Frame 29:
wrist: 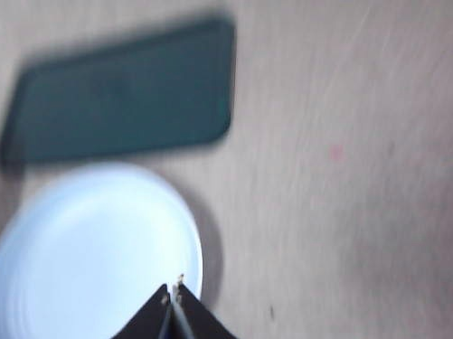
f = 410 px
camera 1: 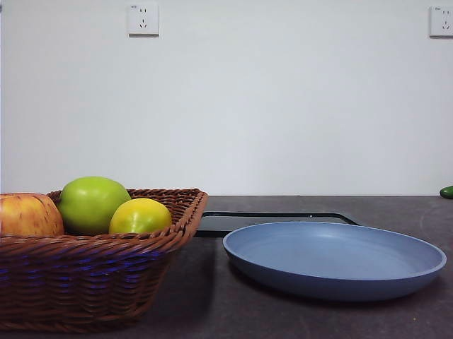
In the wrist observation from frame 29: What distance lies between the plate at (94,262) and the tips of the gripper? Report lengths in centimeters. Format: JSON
{"estimate_cm": 24.7}
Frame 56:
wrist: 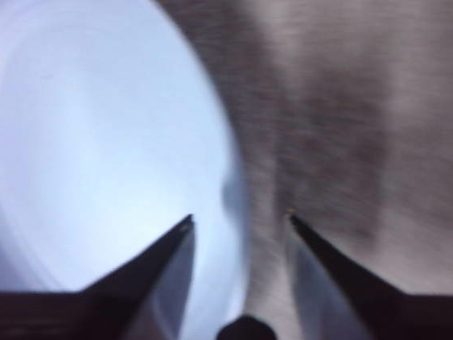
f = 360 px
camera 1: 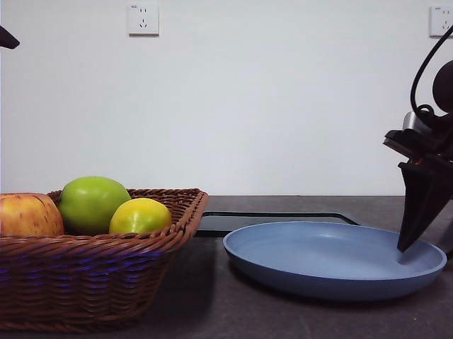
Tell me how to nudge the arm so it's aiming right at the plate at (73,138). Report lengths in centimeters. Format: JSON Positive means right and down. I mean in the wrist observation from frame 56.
{"right_cm": -8.3, "down_cm": -1.4}
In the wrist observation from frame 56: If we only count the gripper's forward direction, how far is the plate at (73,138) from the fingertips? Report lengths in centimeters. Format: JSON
{"estimate_cm": 6.6}
